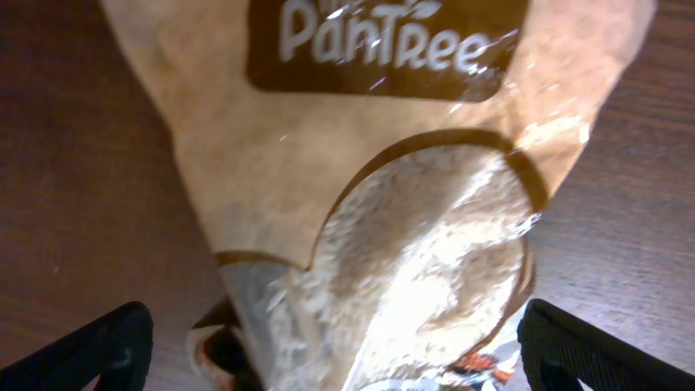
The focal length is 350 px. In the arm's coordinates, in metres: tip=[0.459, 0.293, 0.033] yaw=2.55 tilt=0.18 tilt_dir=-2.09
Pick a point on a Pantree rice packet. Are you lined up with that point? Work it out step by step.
Pantree rice packet: at (369, 250)
Spot straight below the gripper: (345, 296)
Error right in the picture: about 0.007 m
Error up in the picture: about 0.015 m
Picture right, in the arm's axes = (cos(yaw), sin(yaw)) = (cos(2.55), sin(2.55)) = (-0.830, 0.558)
Picture up, in the arm's axes = (-sin(yaw), cos(yaw)) = (-0.558, -0.830)
Move = error right * picture right + error up * picture up = 0.007 * (-0.830, 0.558) + 0.015 * (-0.558, -0.830) = (-0.014, -0.009) m
Goal = tip + move = (0.459, 0.293) + (-0.014, -0.009) = (0.445, 0.284) m
Length of the move = sqrt((-0.014)^2 + (-0.009)^2) = 0.017 m
Lined up (within 0.02 m)? 0.017 < 0.02, so yes
